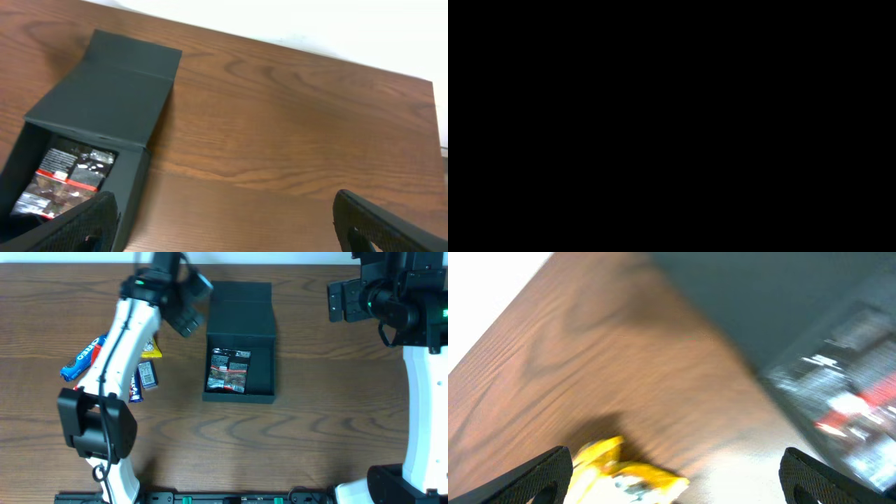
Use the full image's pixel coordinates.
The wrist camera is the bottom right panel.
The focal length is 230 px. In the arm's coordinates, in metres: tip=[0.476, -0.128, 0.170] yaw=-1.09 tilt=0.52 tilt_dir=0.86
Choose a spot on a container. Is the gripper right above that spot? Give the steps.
Container: pixel (763, 308)
Going straight down, the gripper lands at: (703, 410)
Gap right in the image ≈ 0.064 m
Gap up in the image ≈ 0.114 m
Image right, in the arm's axes = (cos(yaw), sin(yaw)) = (cos(-1.09), sin(-1.09)) = (0.462, -0.887)
Image up, in the arm's axes = (-sin(yaw), cos(yaw)) = (0.887, 0.462)
Move = gap right × image right + gap up × image up = 0.064 × (0.462, -0.887) + 0.114 × (0.887, 0.462) = (0.131, -0.004) m
New position = tip + move = (0.476, -0.128) + (0.131, -0.004) = (0.607, -0.132) m
Length of the move = √(0.131² + (-0.004)²) = 0.131 m
Lined up (within 0.02 m)? 0.131 ≥ 0.02, so no
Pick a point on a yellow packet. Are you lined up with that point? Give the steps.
Yellow packet: pixel (623, 474)
Going straight down, the gripper lands at: (703, 410)
Gap right in the image ≈ -0.083 m
Gap up in the image ≈ -0.068 m
Image right, in the arm's axes = (cos(yaw), sin(yaw)) = (cos(-1.09), sin(-1.09)) = (0.462, -0.887)
Image up, in the arm's axes = (-sin(yaw), cos(yaw)) = (0.887, 0.462)
Move = gap right × image right + gap up × image up = -0.083 × (0.462, -0.887) + (-0.068) × (0.887, 0.462) = (-0.099, 0.042) m
New position = tip + move = (0.476, -0.128) + (-0.099, 0.042) = (0.377, -0.086) m
Length of the move = √((-0.099)² + 0.042²) = 0.108 m
Lined up (within 0.02 m)? 0.108 ≥ 0.02, so no
